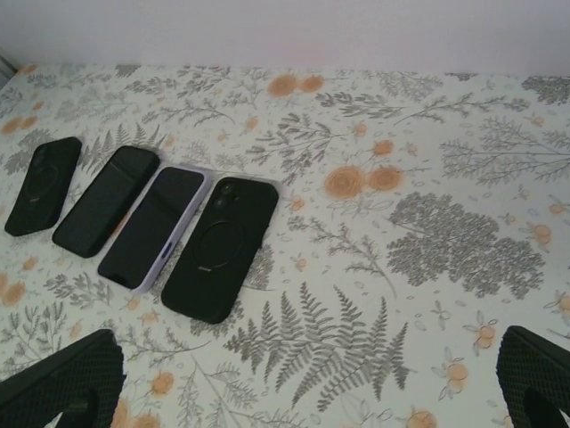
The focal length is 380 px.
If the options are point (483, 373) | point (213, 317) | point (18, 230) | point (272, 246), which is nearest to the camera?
point (483, 373)

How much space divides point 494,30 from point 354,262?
258 mm

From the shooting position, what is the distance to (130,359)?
0.365 meters

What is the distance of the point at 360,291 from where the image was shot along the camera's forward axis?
1.059ft

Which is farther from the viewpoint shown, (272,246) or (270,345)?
(272,246)

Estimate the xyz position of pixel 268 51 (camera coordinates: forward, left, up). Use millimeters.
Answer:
(497, 21, 210)

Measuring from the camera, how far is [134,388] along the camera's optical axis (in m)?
0.349

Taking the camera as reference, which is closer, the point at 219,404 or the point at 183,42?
the point at 219,404

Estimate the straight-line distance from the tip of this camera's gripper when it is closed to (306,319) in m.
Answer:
0.238

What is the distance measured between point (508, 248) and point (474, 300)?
54 mm

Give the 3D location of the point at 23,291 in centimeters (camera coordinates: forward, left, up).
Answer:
(46.0, 30.5, -9.0)

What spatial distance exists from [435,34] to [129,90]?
454 mm

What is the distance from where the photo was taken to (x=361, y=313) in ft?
1.027

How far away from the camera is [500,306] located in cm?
28.0

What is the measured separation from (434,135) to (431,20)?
4.43 inches

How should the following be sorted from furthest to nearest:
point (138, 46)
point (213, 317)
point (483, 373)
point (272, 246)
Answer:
point (138, 46)
point (272, 246)
point (213, 317)
point (483, 373)

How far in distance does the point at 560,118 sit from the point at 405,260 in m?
0.201

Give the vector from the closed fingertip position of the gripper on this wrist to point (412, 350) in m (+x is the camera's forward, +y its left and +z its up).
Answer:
(0.191, -0.091, -0.070)

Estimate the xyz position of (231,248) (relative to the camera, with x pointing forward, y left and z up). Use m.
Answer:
(0.378, 0.052, -0.034)

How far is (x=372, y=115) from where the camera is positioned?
0.417 m

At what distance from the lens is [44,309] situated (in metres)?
0.434

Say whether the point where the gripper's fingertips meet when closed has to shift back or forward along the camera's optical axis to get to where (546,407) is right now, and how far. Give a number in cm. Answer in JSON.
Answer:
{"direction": "back", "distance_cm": 1.7}

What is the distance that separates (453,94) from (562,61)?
0.100 metres

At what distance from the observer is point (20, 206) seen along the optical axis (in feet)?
1.736

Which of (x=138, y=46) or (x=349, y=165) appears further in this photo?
(x=138, y=46)

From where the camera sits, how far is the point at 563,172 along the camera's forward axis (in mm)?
314

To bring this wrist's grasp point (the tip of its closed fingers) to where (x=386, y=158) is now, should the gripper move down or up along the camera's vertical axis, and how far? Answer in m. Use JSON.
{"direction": "up", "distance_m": 0.091}
